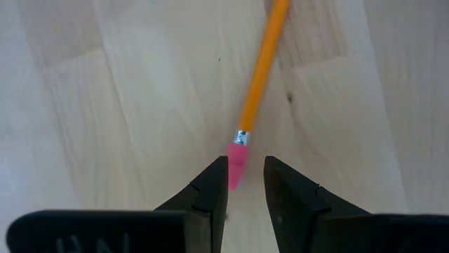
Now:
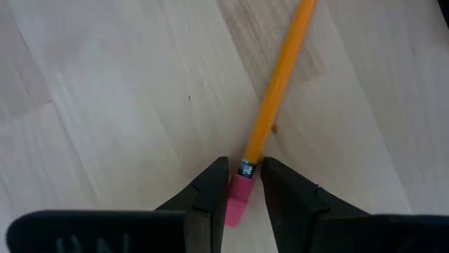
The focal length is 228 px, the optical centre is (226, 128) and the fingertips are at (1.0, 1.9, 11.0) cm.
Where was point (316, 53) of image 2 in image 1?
[340, 31]
